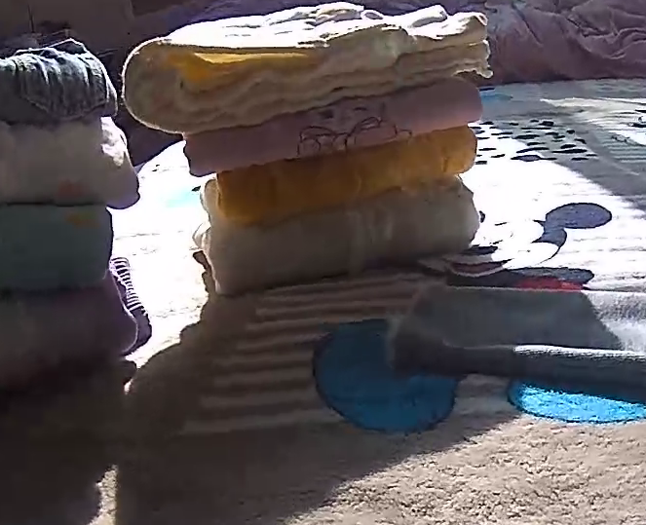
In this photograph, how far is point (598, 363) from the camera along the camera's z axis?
1.081 ft

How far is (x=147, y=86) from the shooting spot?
443 millimetres

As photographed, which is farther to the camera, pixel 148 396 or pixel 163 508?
pixel 148 396

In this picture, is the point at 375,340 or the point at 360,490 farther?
the point at 375,340

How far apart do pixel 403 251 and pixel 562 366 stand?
20.9 centimetres

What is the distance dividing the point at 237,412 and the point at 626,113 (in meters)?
0.86

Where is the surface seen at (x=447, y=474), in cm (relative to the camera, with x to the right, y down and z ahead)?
(5.1, 8.8, 28.8)

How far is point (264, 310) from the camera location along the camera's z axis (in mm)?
492

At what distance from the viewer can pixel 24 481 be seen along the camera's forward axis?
0.34 meters

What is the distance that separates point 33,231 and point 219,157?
135mm

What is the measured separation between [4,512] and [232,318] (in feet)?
0.70

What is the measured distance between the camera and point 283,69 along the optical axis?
47.3 cm

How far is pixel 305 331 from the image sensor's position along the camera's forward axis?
445 millimetres

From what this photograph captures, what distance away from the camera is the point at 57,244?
0.42 m

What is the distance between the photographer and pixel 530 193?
0.65 meters

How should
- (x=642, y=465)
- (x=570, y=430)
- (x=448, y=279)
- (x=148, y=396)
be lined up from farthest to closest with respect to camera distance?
(x=448, y=279), (x=148, y=396), (x=570, y=430), (x=642, y=465)

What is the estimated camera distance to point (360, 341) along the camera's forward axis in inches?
16.54

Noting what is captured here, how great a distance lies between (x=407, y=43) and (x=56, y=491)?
1.209 feet

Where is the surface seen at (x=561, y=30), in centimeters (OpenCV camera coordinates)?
(48.5, -51.3, 145.2)

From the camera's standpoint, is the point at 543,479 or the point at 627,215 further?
the point at 627,215

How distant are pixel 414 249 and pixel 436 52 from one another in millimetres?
148

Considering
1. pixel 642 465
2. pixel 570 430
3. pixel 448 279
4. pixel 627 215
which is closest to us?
pixel 642 465

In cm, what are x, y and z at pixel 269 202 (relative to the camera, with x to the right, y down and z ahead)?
(-3.8, -4.3, 51.2)
